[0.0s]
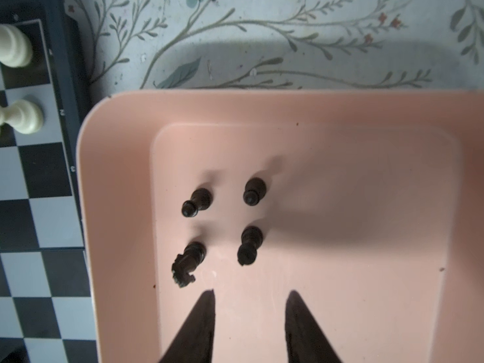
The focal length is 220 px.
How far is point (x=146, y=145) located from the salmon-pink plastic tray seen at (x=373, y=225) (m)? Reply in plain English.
roughly 0.133 meters
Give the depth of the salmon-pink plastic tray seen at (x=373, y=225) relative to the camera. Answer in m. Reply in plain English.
Maybe 0.118 meters.
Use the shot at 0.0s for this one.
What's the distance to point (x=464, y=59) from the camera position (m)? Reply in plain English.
I'd estimate 0.100 meters.
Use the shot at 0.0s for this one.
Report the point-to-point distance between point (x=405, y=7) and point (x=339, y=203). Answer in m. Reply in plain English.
0.094 meters or so.
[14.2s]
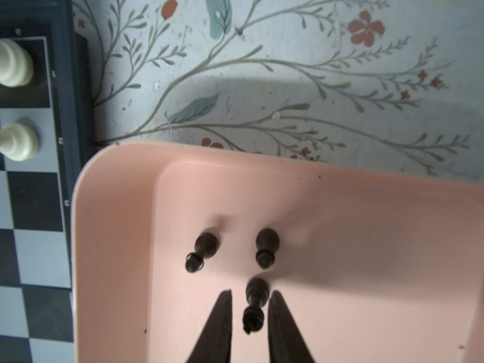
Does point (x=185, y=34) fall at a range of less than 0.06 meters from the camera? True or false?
false
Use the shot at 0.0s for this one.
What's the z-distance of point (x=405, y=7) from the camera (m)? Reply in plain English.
Somewhere near 0.101 meters.
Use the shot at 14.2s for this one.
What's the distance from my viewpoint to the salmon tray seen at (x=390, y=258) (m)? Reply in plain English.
It's roughly 0.106 meters from the lens.
